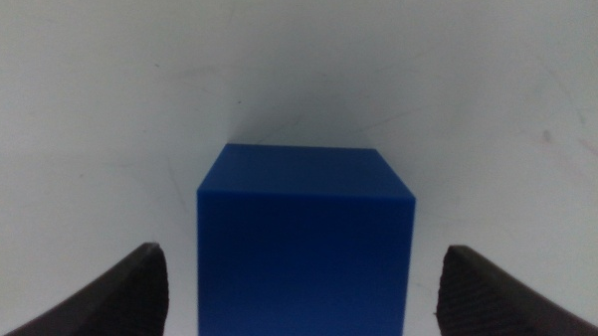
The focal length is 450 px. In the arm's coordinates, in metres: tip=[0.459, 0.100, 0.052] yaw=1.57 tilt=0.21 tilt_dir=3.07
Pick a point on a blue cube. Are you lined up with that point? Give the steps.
Blue cube: at (306, 207)
Going straight down, the gripper lands at: (300, 280)
Error right in the image ≈ 0.001 m
Error up in the image ≈ 0.023 m
Image right, in the arm's axes = (cos(yaw), sin(yaw)) = (cos(1.57), sin(1.57)) = (0.001, 1.000)
Image up, in the arm's axes = (-sin(yaw), cos(yaw)) = (-1.000, 0.001)
Move = error right * image right + error up * image up = 0.001 * (0.001, 1.000) + 0.023 * (-1.000, 0.001) = (-0.023, 0.001) m
Target = tip + move = (0.459, 0.100) + (-0.023, 0.001) = (0.436, 0.101) m
Length of the move = sqrt((-0.023)^2 + 0.001^2) = 0.023 m
Lined up (within 0.02 m)? 0.023 >= 0.02, so no
